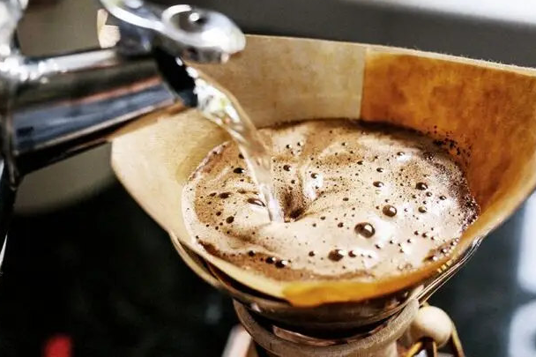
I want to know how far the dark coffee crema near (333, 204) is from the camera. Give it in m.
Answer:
The dark coffee crema near (333, 204) sits about 0.404m away.
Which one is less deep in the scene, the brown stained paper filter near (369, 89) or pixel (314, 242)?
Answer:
I'd say pixel (314, 242).
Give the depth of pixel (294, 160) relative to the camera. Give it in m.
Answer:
Looks like 0.433m.
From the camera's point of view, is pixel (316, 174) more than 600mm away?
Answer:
no
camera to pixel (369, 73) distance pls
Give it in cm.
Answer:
Looks like 44.3cm.
